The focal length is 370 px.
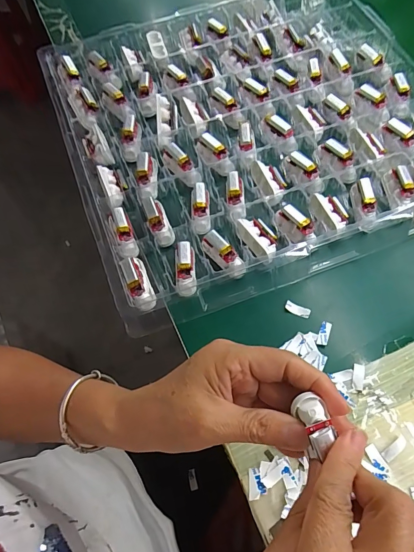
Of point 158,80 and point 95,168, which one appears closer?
point 95,168

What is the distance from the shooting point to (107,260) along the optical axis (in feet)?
1.329

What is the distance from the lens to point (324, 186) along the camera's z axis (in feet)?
1.475

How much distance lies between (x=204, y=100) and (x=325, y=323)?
1.163 feet

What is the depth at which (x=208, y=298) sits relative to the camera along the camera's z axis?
0.391 m

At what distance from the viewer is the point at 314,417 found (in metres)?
0.188

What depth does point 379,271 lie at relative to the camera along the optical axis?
1.284 feet

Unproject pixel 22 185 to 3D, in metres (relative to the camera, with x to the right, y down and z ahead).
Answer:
(-0.739, -0.333, 1.702)

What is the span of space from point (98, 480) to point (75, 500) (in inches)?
1.57

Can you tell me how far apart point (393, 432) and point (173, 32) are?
631mm

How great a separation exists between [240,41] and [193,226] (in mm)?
323

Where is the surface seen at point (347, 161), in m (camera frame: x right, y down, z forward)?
(0.170, -0.127, 0.458)

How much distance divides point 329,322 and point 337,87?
13.14 inches

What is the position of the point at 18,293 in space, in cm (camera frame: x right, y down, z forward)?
(-66.4, 8.8, 140.4)

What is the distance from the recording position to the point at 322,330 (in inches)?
14.16

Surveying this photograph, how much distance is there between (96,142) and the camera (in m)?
0.523

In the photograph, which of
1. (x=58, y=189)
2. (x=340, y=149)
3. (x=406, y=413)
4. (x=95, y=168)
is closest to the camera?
(x=406, y=413)

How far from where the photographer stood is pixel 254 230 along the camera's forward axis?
42.3cm

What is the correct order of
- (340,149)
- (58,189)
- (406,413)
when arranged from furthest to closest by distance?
(58,189)
(340,149)
(406,413)

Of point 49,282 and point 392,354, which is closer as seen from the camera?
point 392,354

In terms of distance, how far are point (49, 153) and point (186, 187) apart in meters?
1.440

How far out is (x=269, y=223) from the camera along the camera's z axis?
0.435 m

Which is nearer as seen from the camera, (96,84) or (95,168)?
(95,168)
